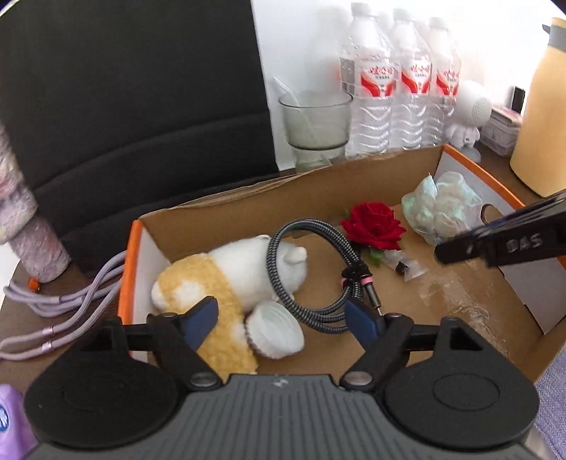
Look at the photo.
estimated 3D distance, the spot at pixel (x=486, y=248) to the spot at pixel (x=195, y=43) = 23.1 centimeters
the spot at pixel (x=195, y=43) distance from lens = 14.6 centimeters
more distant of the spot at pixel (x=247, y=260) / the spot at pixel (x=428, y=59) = the spot at pixel (x=428, y=59)
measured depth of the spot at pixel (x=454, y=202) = 20.5 centimeters
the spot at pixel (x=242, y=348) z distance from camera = 15.3 centimeters
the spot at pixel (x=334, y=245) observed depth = 22.1 centimeters
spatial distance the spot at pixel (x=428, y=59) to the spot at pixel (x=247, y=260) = 33.8 centimeters
